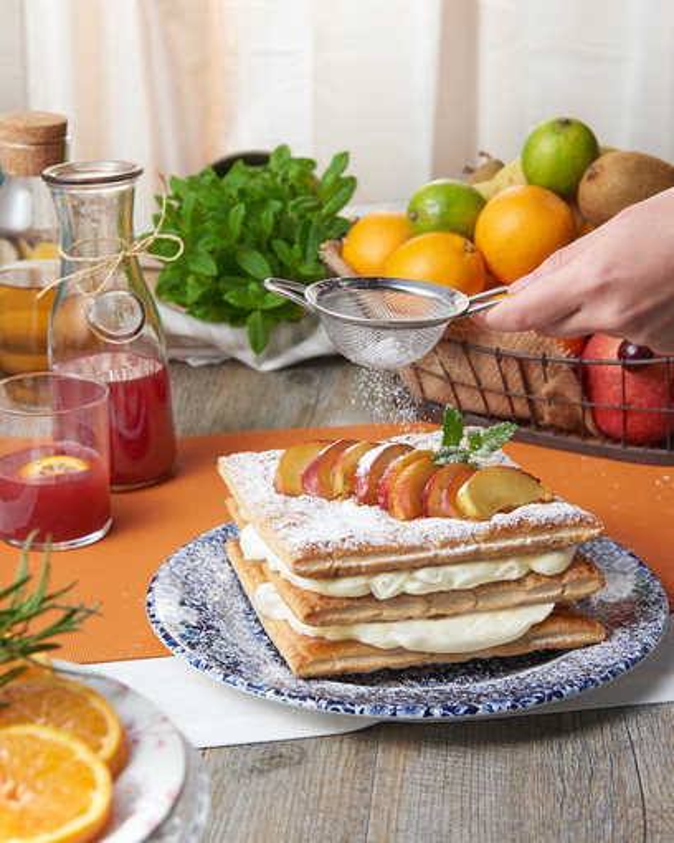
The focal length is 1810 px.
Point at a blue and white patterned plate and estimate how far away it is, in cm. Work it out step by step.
Location: (410, 693)
Opposite edges: (157, 633), (648, 653)
Apparent size = sqrt((648 - 157)^2 + (653 - 633)^2) = 491 px
True size: about 25.1 cm
Depth = focal length * true size / apparent size = 1810 * 25.1 / 491 = 92.5 cm
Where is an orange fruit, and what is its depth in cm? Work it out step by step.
Location: (522, 230)
Opposite edges: (484, 260), (564, 200)
Apparent size = sqrt((564 - 484)^2 + (260 - 200)^2) = 100 px
True size: about 6.6 cm
Depth = focal length * true size / apparent size = 1810 * 6.6 / 100 = 119.5 cm
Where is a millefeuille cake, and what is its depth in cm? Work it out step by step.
Location: (407, 554)
Opposite edges: (232, 541), (602, 577)
Apparent size = sqrt((602 - 232)^2 + (577 - 541)^2) = 372 px
True size: about 19.1 cm
Depth = focal length * true size / apparent size = 1810 * 19.1 / 372 = 92.9 cm
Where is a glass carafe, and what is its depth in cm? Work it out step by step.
Location: (113, 316)
Opposite edges: (80, 164), (146, 485)
Apparent size = sqrt((146 - 80)^2 + (485 - 164)^2) = 328 px
True size: about 20.5 cm
Depth = focal length * true size / apparent size = 1810 * 20.5 / 328 = 113.1 cm
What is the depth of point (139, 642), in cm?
97.1
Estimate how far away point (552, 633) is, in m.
0.937
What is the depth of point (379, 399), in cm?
131.3
